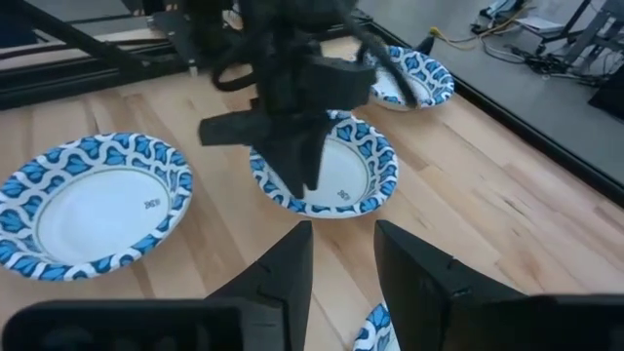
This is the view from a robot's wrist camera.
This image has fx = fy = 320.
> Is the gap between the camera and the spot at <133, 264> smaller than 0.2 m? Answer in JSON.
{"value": false}
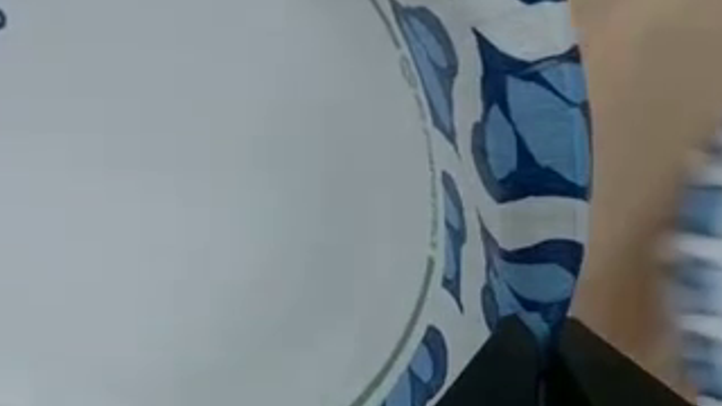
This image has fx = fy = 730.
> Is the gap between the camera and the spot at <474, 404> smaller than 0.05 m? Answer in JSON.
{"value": false}
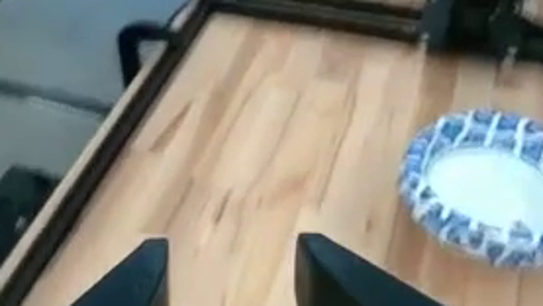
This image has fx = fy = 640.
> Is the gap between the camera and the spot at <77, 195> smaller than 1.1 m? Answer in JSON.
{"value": true}
